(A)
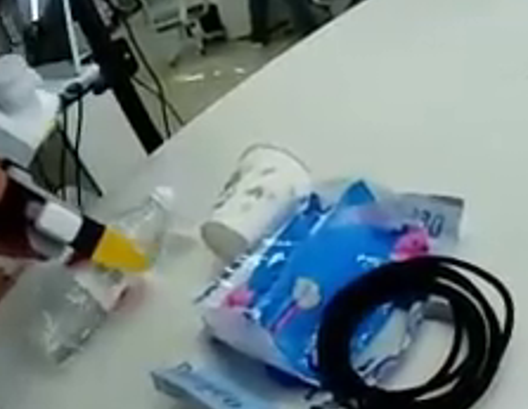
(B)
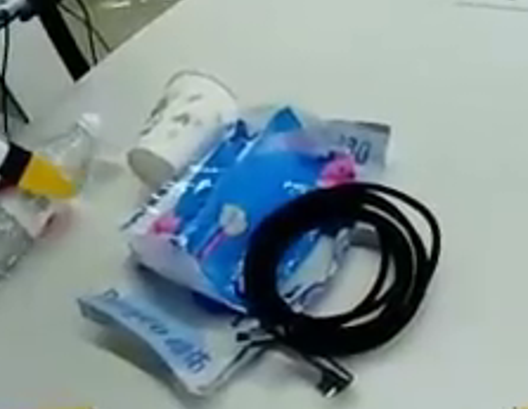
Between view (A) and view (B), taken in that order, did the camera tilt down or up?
down
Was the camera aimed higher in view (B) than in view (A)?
no
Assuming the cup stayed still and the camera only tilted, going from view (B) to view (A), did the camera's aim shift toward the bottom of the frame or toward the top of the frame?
toward the top of the frame
